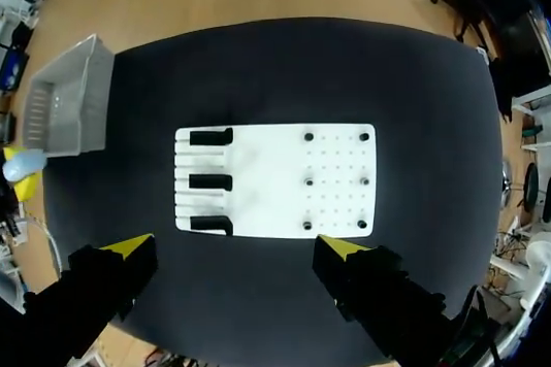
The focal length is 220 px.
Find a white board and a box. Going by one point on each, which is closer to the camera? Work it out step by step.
White board: at (280, 186), depth ≈ 29.5 cm
Box: at (67, 108), depth ≈ 41.7 cm
Depths: 29.5 < 41.7
Answer: white board
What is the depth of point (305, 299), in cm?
28.6
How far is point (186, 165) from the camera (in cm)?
32.5
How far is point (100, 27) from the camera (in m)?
1.398
